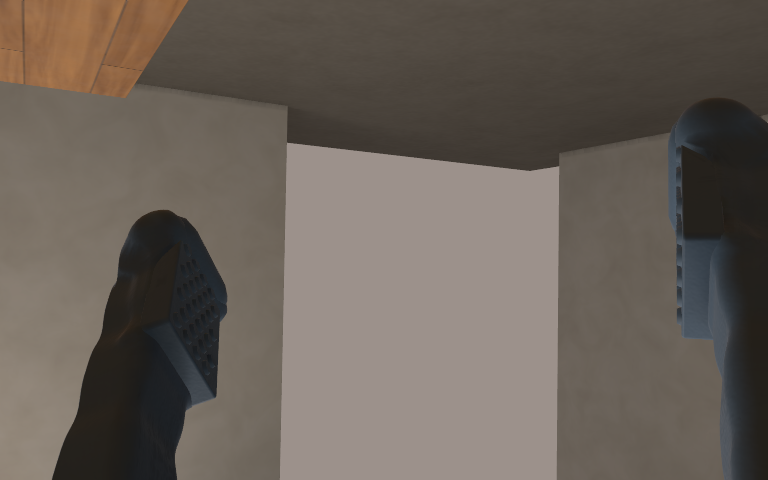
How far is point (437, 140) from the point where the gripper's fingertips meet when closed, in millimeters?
6053

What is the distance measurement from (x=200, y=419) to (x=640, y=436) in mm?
3997

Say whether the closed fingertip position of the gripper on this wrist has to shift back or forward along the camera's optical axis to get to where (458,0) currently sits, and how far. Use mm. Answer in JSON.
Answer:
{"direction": "forward", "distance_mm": 2640}

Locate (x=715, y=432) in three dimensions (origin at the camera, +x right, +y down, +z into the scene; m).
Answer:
(2.778, 1.613, 5.083)

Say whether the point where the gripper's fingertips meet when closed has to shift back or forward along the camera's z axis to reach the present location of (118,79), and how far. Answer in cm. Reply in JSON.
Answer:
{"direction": "forward", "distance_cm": 126.4}

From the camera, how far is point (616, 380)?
234.08 inches

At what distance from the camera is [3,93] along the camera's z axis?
3810mm

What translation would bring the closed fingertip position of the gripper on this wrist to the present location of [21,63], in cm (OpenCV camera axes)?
(-78.1, -37.0, 115.7)

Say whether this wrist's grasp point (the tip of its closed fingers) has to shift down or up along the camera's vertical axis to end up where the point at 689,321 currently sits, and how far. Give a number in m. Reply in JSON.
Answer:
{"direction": "down", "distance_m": 0.019}

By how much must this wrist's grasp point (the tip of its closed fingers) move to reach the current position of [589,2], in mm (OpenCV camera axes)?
(931, -1080, 2638)

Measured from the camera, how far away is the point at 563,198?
21.662ft

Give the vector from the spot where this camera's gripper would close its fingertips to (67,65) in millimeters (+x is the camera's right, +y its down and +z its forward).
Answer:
(-687, -368, 1166)

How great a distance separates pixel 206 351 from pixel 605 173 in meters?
6.463

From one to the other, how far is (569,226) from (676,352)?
171.1 centimetres

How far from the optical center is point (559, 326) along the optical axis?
21.652 feet

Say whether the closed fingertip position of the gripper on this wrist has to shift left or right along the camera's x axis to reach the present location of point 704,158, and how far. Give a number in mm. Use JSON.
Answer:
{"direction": "right", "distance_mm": 47}

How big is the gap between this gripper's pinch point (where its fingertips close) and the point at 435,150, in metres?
6.611

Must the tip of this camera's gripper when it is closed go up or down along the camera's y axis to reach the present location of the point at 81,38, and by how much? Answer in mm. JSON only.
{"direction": "up", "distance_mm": 371}

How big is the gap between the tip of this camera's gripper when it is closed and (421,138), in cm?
595.5

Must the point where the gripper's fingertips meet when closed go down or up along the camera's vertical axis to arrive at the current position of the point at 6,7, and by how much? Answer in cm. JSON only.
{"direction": "up", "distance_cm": 37.6}
